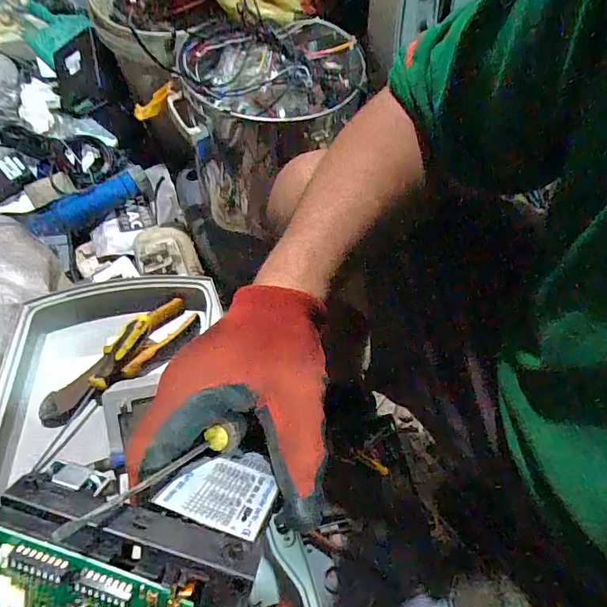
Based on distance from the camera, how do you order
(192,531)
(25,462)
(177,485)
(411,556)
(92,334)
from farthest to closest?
(411,556) → (92,334) → (25,462) → (177,485) → (192,531)

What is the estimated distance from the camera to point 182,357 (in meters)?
0.233

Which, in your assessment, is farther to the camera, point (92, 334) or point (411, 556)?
point (411, 556)

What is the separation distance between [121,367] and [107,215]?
593 mm

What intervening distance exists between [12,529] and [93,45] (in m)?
0.987

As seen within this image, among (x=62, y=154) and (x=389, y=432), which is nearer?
(x=389, y=432)

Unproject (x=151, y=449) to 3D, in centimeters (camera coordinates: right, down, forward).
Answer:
(-6.9, 6.7, 20.3)

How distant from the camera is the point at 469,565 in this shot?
69.8 cm

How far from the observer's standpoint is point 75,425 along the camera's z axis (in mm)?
429

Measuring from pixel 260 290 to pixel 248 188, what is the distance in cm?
80.7

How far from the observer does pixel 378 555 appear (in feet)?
2.323

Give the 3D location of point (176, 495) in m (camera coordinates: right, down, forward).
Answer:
(-0.055, 0.083, 0.193)

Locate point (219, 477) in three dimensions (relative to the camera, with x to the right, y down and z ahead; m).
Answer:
(-0.041, 0.084, 0.217)

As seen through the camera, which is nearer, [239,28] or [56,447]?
[56,447]

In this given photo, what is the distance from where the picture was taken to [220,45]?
71.4cm

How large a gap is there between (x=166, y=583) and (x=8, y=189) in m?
0.973

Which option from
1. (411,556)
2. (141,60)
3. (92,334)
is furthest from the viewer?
(141,60)

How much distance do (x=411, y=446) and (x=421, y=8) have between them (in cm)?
74.5

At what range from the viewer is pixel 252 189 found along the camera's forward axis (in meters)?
1.032

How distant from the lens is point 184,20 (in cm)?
79.2

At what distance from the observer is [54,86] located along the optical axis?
3.103ft

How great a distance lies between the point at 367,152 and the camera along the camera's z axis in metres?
0.343

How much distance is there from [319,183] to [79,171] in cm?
78.8
